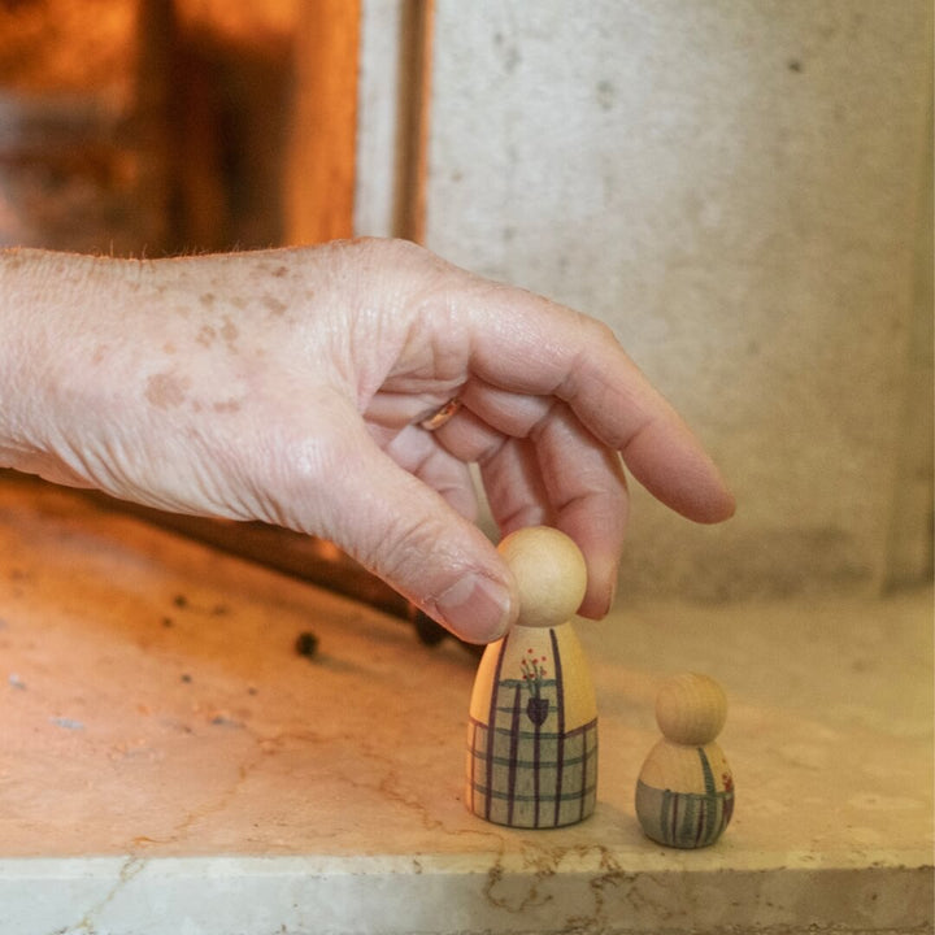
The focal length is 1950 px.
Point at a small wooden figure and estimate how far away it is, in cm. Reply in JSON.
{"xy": [535, 698], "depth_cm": 44.5}
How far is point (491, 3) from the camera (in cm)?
60.8
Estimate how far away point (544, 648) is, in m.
0.447
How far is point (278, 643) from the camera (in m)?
0.605
